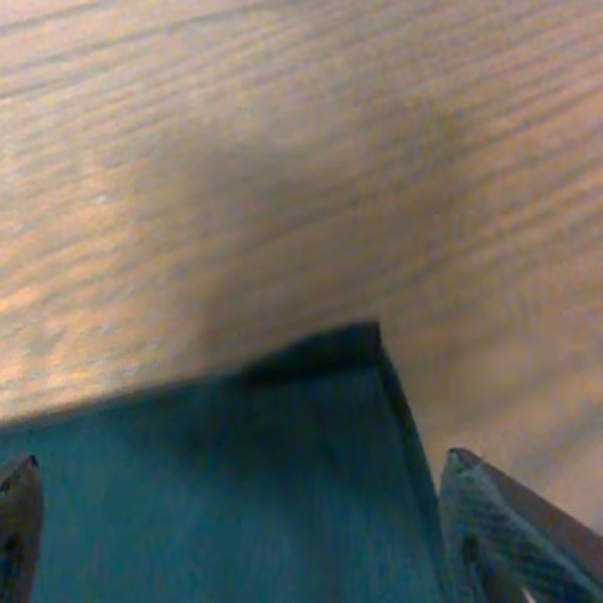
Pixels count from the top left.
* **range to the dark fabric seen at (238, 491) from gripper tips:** 5.9 centimeters
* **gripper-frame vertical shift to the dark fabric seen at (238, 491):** 4.0 centimeters down
